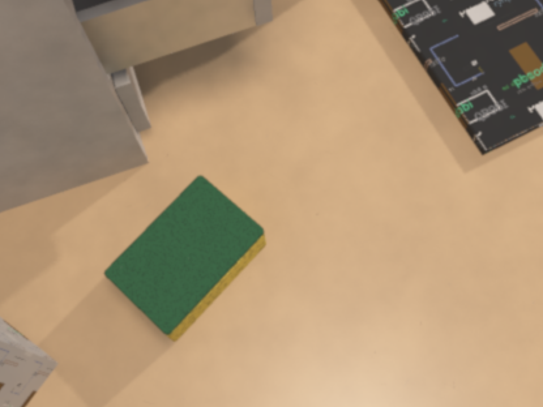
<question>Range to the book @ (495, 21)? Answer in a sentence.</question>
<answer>The estimated depth of the book @ (495, 21) from the camera is 623 millimetres.</answer>
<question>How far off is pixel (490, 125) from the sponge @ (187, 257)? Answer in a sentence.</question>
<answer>A straight line from the sponge @ (187, 257) to pixel (490, 125) would be 258 millimetres long.</answer>
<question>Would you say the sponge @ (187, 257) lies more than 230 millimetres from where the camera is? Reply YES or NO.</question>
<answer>YES</answer>
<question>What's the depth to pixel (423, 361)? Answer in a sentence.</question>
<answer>Seen from the camera, pixel (423, 361) lies at a depth of 552 millimetres.</answer>
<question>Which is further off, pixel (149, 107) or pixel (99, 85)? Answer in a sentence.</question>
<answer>Measured from the camera, the farther of pixel (149, 107) and pixel (99, 85) is pixel (149, 107).</answer>
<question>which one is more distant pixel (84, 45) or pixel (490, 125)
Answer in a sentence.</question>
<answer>Comparing pixel (84, 45) with pixel (490, 125), the object at greater depth is pixel (490, 125).</answer>
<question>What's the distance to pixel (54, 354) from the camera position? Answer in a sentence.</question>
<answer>From the lens, pixel (54, 354) is about 563 millimetres away.</answer>
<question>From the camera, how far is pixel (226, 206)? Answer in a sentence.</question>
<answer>The camera is separated from pixel (226, 206) by 554 millimetres.</answer>
